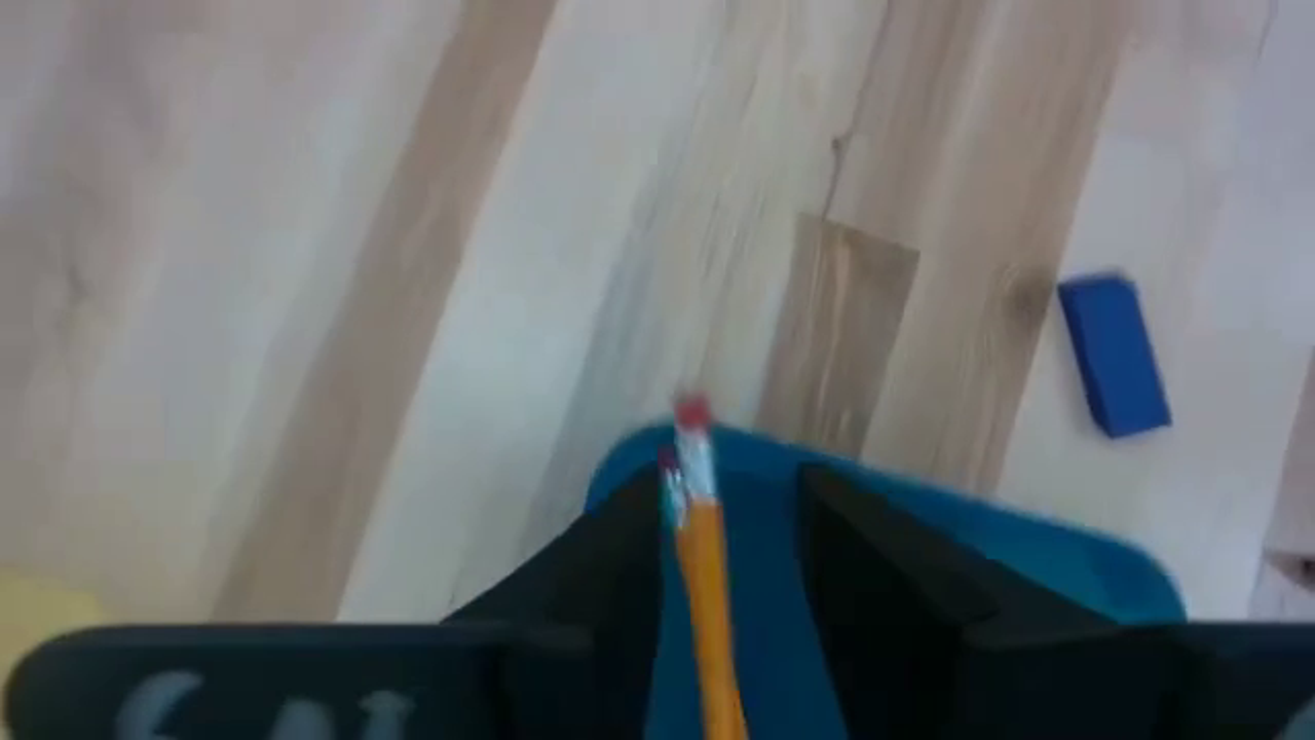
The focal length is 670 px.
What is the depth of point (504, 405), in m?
0.194
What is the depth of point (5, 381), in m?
0.185
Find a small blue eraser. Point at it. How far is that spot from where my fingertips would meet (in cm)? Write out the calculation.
Where the fingertips would meet: at (726, 492), depth: about 11.0 cm
Small blue eraser: at (1098, 297), depth: about 20.1 cm
Ahead = object depth - fingertip depth = 20.1 - 11.0 = 9.1 cm
Right of the fingertips: about 12.2 cm
Down from the fingertips: about -4.3 cm
Straight-line distance = sqrt(ahead^2 + right^2 + down^2) = sqrt(9.1^2 + 12.2^2 + (-4.3)^2) = 15.8 cm
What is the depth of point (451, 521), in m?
0.190
